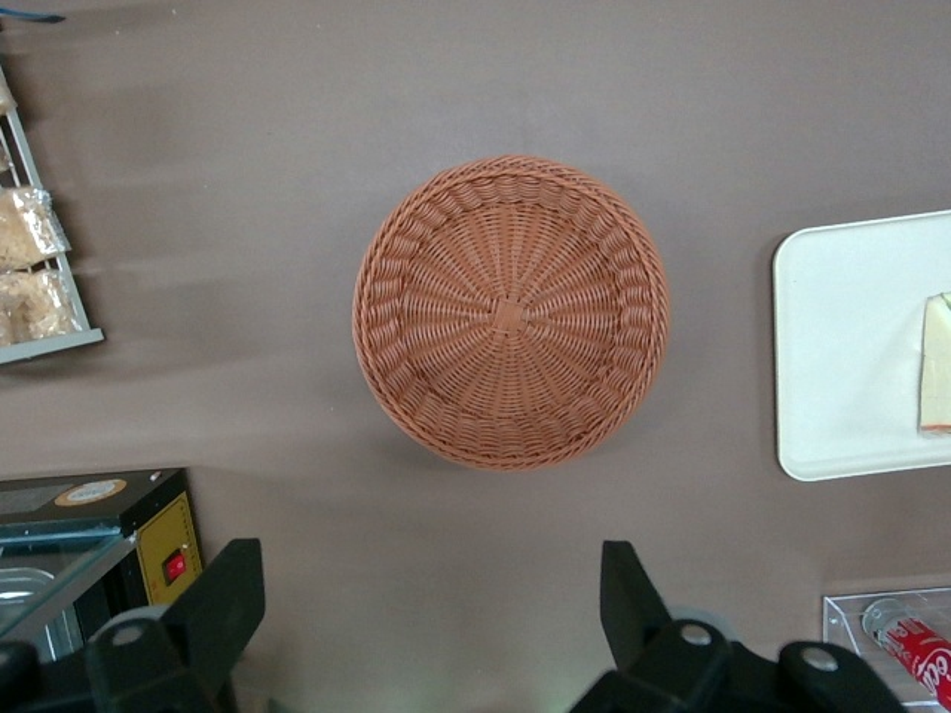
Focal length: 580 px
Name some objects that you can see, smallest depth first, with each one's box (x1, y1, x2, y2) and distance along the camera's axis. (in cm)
black and yellow machine: [0, 468, 202, 661], 50.0 cm
plastic-wrapped bread: [0, 187, 68, 270], 53.6 cm
plastic-wrapped bread: [0, 270, 80, 343], 55.2 cm
brown wicker basket: [354, 156, 669, 469], 57.6 cm
white rectangular tray: [773, 211, 951, 481], 57.9 cm
red soda can: [862, 599, 951, 710], 62.4 cm
clear plastic tray: [823, 588, 951, 712], 64.6 cm

